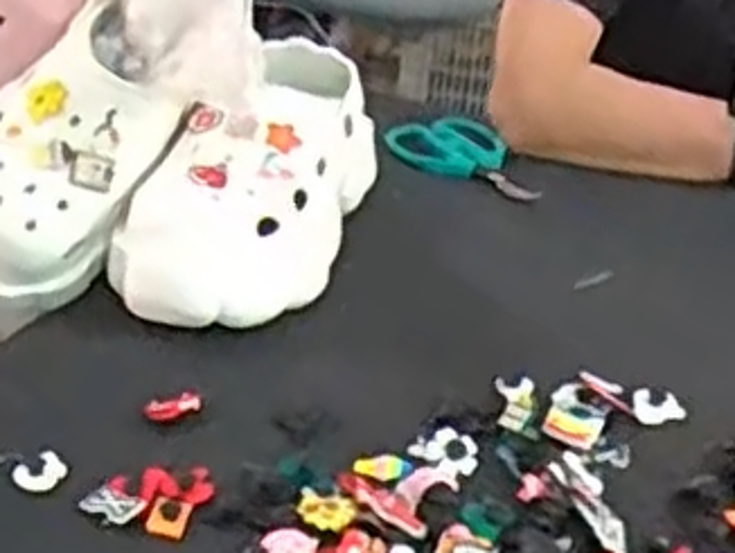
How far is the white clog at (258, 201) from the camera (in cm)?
84.1
